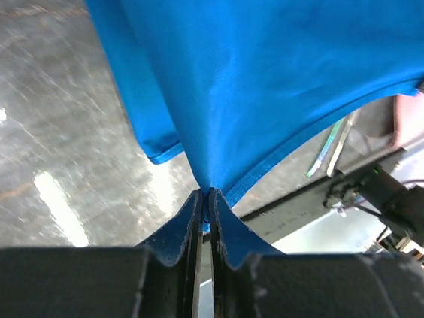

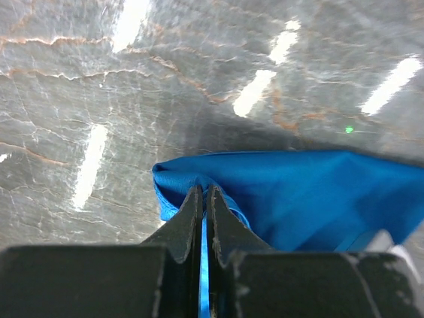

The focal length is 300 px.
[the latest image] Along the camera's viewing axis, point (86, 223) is 27cm out.
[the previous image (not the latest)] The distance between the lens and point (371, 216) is 80cm.
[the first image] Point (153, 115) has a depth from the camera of 22cm.
